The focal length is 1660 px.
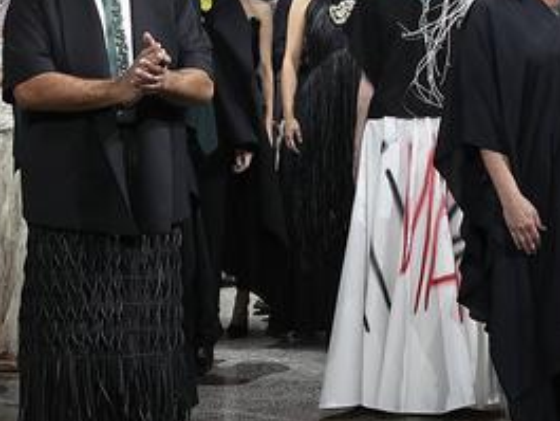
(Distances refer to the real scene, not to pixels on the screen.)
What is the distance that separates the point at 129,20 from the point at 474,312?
43.6 inches

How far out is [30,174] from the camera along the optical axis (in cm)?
393

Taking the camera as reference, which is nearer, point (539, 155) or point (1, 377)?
point (539, 155)

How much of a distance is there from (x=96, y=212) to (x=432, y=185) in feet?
5.73

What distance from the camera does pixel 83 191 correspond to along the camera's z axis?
3902 millimetres

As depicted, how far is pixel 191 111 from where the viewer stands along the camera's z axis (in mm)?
4672

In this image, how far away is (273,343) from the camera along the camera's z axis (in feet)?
24.0

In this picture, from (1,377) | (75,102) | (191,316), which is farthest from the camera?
(1,377)

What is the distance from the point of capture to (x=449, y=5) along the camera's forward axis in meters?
5.34

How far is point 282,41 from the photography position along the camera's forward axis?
298 inches

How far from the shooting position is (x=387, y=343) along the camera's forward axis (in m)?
5.33

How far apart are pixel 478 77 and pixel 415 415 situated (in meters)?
1.65

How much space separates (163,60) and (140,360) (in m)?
0.74

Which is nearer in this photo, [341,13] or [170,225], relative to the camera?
[170,225]

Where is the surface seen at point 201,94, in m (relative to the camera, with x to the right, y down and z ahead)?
(-0.19, -0.28, 3.97)

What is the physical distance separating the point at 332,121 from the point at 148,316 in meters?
3.05

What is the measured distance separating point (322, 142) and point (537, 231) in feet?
10.0

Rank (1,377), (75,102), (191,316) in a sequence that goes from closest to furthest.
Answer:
(75,102)
(191,316)
(1,377)

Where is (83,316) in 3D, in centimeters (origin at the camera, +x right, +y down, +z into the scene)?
(-47, 25, 394)

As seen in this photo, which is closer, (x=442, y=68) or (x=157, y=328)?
(x=157, y=328)

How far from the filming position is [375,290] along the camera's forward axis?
5367 millimetres

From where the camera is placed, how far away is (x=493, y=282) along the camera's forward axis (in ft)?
13.3

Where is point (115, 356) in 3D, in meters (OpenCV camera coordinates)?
(-0.39, 0.35, 3.97)
